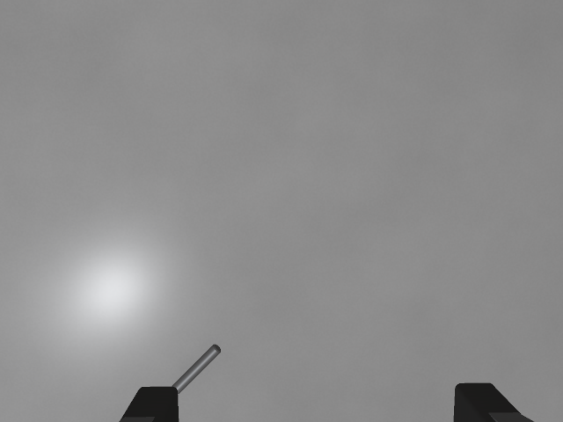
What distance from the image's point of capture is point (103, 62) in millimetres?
147

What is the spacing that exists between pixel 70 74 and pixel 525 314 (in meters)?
0.19

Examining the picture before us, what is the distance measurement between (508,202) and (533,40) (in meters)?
0.06

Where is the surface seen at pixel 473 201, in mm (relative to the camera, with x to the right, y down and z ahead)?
(73, -4, 160)

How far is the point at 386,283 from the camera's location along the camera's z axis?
0.16 metres

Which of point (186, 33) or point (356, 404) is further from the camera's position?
point (356, 404)

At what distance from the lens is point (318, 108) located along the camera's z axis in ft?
0.50

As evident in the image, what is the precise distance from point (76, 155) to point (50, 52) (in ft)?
0.12

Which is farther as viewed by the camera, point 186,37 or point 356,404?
point 356,404

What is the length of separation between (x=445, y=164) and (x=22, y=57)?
156mm

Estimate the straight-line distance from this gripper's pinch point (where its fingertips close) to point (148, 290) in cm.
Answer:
8.0

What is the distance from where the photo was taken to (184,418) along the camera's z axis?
0.543 ft

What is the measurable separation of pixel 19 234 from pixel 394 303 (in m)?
0.14

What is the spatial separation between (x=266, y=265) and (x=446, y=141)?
8.2cm

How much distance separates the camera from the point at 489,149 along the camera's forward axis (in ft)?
0.52

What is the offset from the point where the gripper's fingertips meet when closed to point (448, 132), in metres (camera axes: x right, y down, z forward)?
(0.053, -0.080, 0.047)

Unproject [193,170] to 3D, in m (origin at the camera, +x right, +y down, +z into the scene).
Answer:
(-0.032, -0.015, 0.153)

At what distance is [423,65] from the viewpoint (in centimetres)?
15.2

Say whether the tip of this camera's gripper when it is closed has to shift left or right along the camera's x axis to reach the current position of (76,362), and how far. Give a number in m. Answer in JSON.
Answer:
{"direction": "left", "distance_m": 0.088}

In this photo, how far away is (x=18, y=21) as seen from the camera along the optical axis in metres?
0.14

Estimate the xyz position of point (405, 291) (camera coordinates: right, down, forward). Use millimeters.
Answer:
(48, 31, 163)

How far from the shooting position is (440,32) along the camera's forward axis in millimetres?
151

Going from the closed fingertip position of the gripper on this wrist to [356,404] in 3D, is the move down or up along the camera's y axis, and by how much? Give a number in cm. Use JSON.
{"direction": "down", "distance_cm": 2.7}

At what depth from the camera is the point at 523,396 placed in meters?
0.17
